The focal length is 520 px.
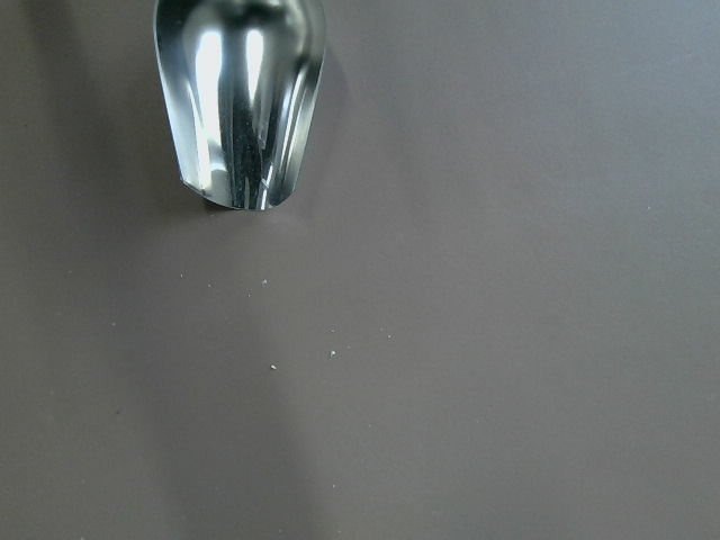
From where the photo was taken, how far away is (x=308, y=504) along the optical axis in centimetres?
34.5

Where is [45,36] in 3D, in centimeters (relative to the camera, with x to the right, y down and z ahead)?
(-20.4, -15.0, 33.4)

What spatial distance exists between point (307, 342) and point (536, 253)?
0.524 feet

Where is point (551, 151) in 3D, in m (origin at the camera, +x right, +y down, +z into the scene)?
(0.123, -0.075, 0.335)

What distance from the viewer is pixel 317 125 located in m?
0.34

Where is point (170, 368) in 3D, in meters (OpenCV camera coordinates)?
(-0.125, 0.066, 0.342)

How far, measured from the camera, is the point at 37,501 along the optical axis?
34.6cm

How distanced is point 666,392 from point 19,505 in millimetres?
436

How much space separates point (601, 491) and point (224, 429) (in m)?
0.25

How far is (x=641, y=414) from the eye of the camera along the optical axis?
1.121 ft

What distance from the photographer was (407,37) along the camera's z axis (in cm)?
33.2

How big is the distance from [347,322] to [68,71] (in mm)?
243

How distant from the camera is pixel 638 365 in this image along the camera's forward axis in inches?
13.40

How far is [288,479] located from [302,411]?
47 millimetres

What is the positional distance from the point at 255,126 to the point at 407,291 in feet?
0.46

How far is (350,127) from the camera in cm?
33.5

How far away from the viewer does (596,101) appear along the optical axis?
1.095ft

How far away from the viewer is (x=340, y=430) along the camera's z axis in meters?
0.34
